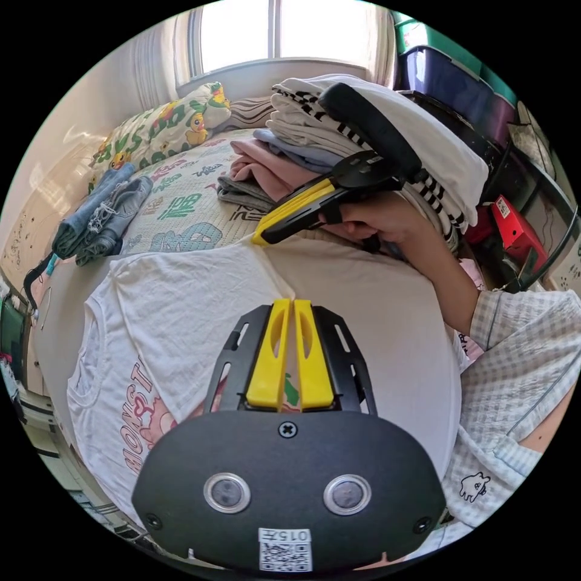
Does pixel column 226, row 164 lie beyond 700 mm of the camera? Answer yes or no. no
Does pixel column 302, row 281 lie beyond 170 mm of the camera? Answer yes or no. yes
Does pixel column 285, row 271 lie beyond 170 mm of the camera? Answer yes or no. yes
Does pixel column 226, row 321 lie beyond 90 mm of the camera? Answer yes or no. yes
